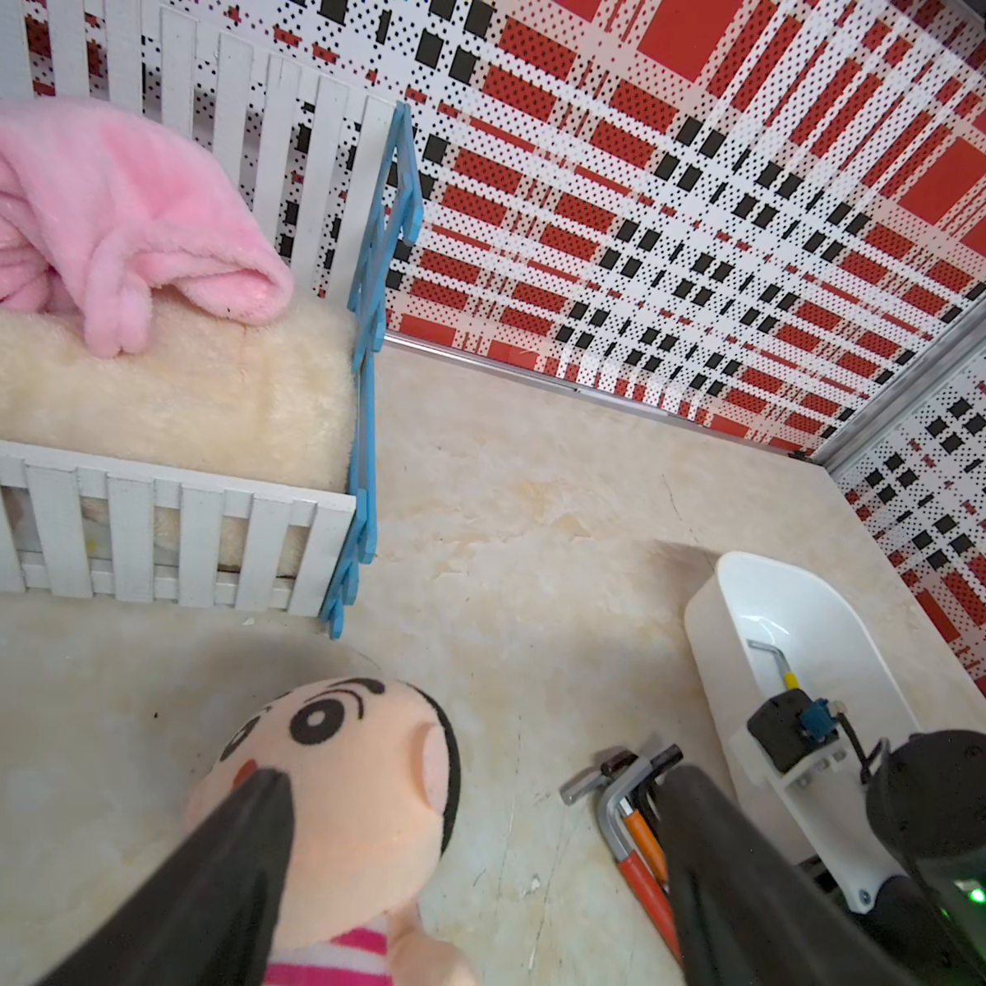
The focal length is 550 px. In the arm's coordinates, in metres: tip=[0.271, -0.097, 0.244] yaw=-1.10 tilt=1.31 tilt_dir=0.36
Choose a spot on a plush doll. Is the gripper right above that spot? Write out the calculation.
Plush doll: at (360, 737)
Spot straight below the gripper: (301, 955)
Gap right in the image ≈ 0.004 m
Gap up in the image ≈ 0.060 m
Image right, in the arm's axes = (cos(yaw), sin(yaw)) = (cos(-1.10), sin(-1.10)) = (0.454, -0.891)
Image up, in the arm's axes = (-sin(yaw), cos(yaw)) = (0.891, 0.454)
Move = gap right × image right + gap up × image up = 0.004 × (0.454, -0.891) + 0.060 × (0.891, 0.454) = (0.055, 0.024) m
Target = tip + move = (0.271, -0.097) + (0.055, 0.024) = (0.326, -0.073) m
Length of the move = √(0.055² + 0.024²) = 0.060 m
Lined up (within 0.02 m)? 0.060 ≥ 0.02, so no
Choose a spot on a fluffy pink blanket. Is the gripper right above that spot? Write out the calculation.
Fluffy pink blanket: at (43, 203)
Spot straight below the gripper: (301, 955)
Gap right in the image ≈ -0.183 m
Gap up in the image ≈ 0.224 m
Image right, in the arm's axes = (cos(yaw), sin(yaw)) = (cos(-1.10), sin(-1.10)) = (0.454, -0.891)
Image up, in the arm's axes = (-sin(yaw), cos(yaw)) = (0.891, 0.454)
Move = gap right × image right + gap up × image up = -0.183 × (0.454, -0.891) + 0.224 × (0.891, 0.454) = (0.117, 0.265) m
Target = tip + move = (0.271, -0.097) + (0.117, 0.265) = (0.388, 0.168) m
Length of the move = √(0.117² + 0.265²) = 0.290 m
Lined up (within 0.02 m)? 0.290 ≥ 0.02, so no
